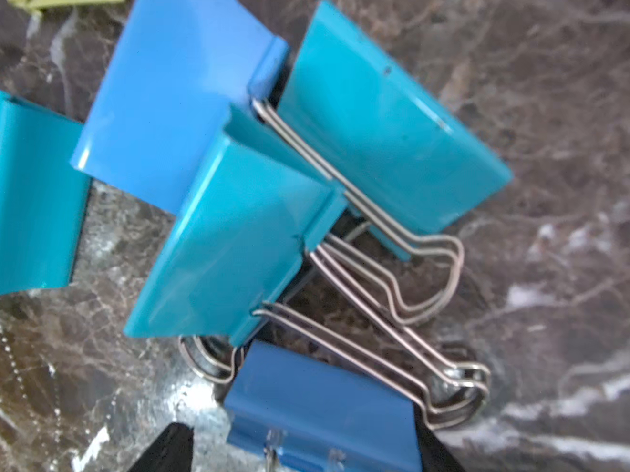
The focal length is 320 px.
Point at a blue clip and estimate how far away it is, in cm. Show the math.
Pixel: (25, 235)
Edges: (17, 291), (45, 108)
Apparent size = sqrt((45 - 17)^2 + (291 - 108)^2) = 185 px
Physical size: about 5.0 cm
Depth = focal length * physical size / apparent size = 320 * 5.0 / 185 = 8.6 cm
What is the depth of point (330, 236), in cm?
9.1
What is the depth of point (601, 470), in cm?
9.3
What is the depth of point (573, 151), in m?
0.082
